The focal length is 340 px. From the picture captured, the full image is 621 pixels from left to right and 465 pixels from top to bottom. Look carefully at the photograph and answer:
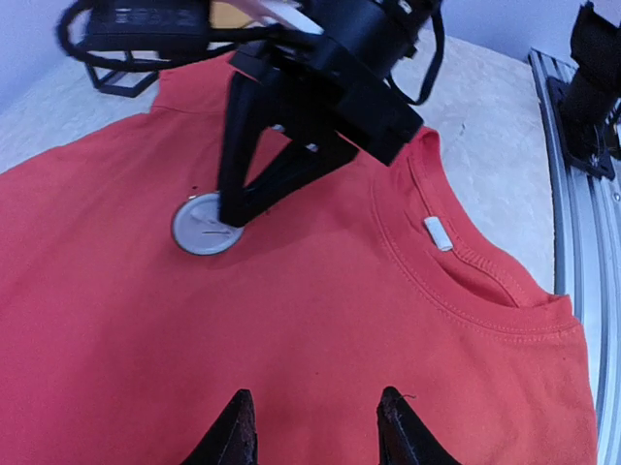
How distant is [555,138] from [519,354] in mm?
263

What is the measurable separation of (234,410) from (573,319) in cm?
21.4

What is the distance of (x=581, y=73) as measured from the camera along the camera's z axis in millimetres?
267

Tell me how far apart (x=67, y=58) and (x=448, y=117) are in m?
0.591

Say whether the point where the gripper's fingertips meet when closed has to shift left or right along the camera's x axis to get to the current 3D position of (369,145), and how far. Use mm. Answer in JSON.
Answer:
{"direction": "right", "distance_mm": 24}

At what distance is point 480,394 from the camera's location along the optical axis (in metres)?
0.164

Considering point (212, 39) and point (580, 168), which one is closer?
point (212, 39)

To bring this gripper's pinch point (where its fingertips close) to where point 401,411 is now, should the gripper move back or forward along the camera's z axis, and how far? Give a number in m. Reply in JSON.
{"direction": "back", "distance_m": 0.019}

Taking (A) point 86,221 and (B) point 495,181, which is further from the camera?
(B) point 495,181

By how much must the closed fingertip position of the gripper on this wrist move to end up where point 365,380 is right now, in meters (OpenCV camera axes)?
(0.028, 0.029, 0.079)

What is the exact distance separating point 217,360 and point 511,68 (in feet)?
1.657

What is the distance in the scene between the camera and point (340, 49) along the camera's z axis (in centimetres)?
11.3

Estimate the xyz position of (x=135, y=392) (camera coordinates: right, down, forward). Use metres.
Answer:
(-0.102, 0.093, 0.166)

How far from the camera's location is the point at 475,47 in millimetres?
419

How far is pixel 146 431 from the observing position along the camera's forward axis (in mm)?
154

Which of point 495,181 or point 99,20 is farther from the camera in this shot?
point 495,181

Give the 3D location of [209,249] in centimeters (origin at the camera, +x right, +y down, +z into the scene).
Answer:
(-5.8, 0.9, 19.0)

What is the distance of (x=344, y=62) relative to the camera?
0.116 metres

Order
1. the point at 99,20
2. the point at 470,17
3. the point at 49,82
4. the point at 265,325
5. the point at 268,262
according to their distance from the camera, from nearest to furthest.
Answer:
the point at 99,20 → the point at 265,325 → the point at 268,262 → the point at 49,82 → the point at 470,17

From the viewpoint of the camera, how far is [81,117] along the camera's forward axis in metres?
0.317

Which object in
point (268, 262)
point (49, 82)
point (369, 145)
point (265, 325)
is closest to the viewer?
point (369, 145)

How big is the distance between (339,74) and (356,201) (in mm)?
128

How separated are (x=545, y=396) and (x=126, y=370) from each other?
0.831 feet

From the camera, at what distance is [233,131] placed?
0.149 m

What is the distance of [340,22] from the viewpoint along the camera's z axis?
0.129 meters

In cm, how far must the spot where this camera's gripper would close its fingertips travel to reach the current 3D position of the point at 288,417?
8.4

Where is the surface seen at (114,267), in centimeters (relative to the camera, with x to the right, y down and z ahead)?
(-13.7, 2.4, 21.2)
